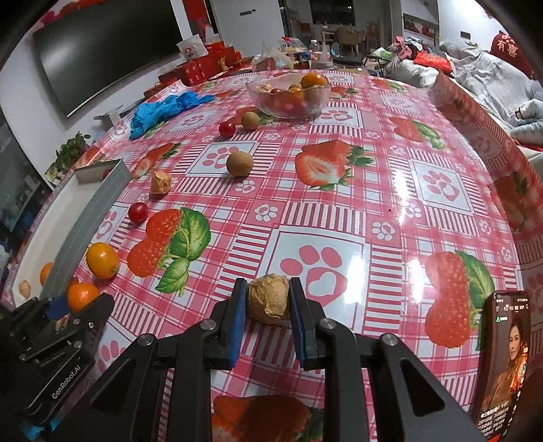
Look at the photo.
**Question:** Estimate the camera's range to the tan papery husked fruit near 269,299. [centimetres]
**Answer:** 10.4

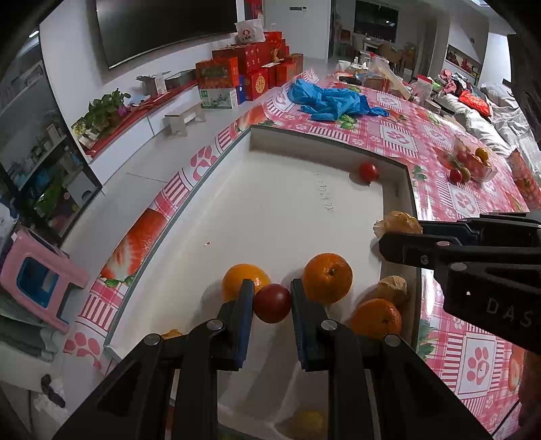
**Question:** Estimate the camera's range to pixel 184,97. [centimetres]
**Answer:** 135.8

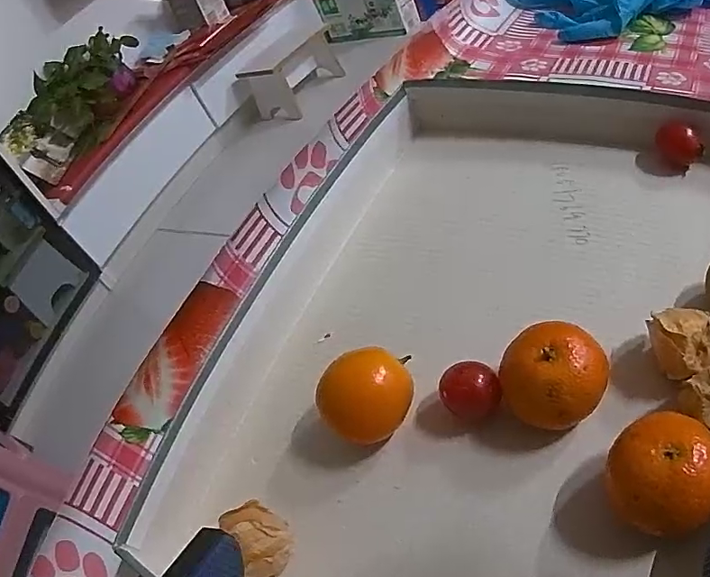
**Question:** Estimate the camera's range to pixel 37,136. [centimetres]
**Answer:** 135.4

